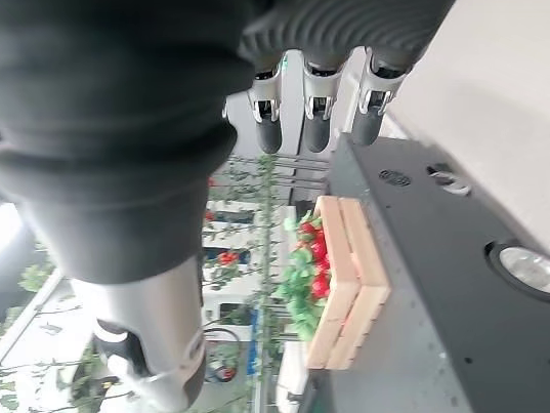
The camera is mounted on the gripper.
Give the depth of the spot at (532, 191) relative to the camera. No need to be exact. 87 cm
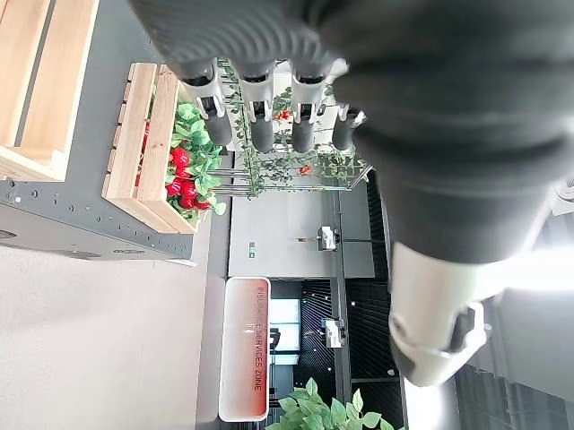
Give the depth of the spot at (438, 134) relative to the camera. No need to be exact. 6 cm
